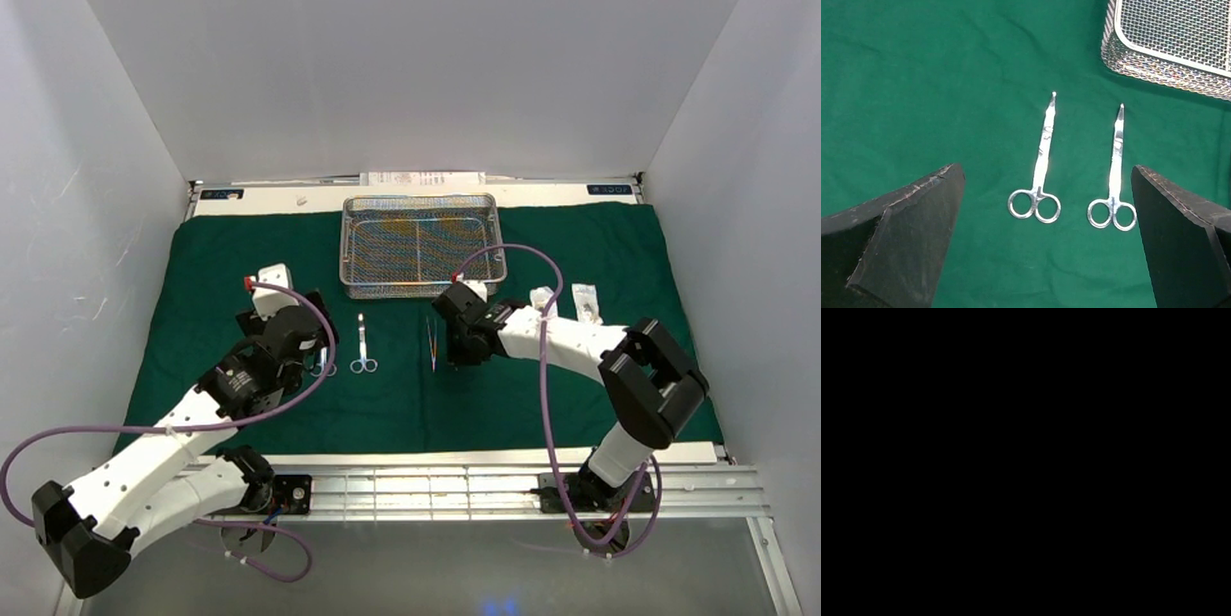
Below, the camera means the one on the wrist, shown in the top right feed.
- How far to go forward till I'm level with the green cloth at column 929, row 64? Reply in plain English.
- To be level with the green cloth at column 929, row 64, the gripper must still advance 18.8 cm.
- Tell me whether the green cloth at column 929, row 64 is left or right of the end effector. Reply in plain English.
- In the photo, the green cloth at column 929, row 64 is found to the left of the gripper.
